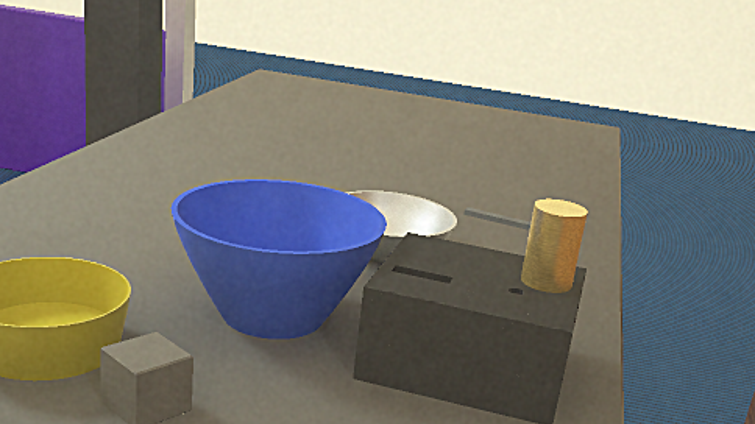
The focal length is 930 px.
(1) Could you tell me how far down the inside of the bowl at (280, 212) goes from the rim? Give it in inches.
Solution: Approx. 2.7 inches
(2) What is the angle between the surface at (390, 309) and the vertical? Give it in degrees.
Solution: Approx. 0°
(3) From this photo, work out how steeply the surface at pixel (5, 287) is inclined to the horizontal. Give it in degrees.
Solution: Approx. 80°
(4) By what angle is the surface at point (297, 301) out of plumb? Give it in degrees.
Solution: Approx. 27°
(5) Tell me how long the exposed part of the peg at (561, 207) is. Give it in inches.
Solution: Approx. 1.9 inches
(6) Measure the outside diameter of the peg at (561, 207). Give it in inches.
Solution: Approx. 1.2 inches
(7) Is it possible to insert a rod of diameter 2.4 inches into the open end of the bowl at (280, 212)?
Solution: Yes
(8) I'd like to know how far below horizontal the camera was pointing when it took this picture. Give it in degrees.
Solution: Approx. 19°
